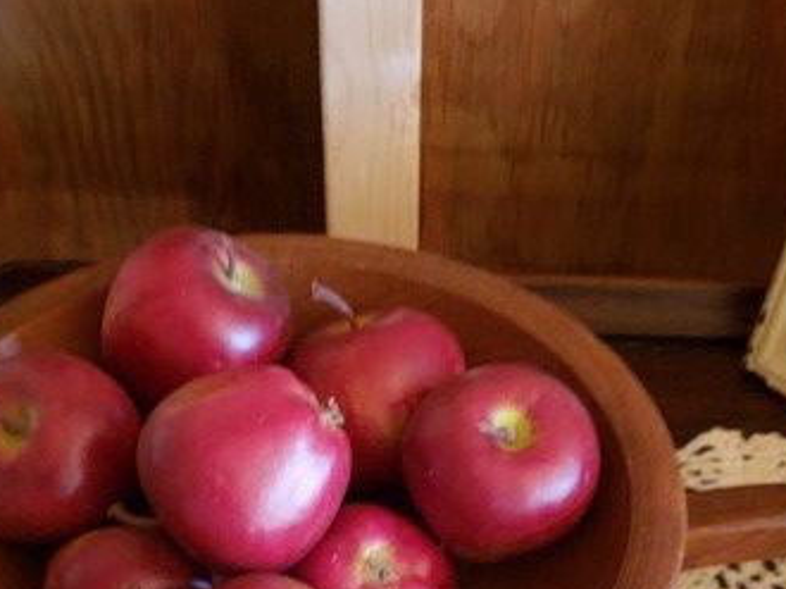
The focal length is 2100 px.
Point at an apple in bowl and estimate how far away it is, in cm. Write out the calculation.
Position in the image: (501, 461)
Edges: (422, 516), (582, 404)
Size in the image = sqrt((582 - 422)**2 + (516 - 404)**2) = 195 px
Physical size ~ 7.1 cm
Depth = focal length * physical size / size in the image = 2100 * 7.1 / 195 = 76.5 cm
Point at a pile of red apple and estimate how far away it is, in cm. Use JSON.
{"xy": [260, 499], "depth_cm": 73.4}
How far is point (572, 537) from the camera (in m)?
0.79
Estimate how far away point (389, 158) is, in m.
0.98
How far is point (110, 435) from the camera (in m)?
0.78
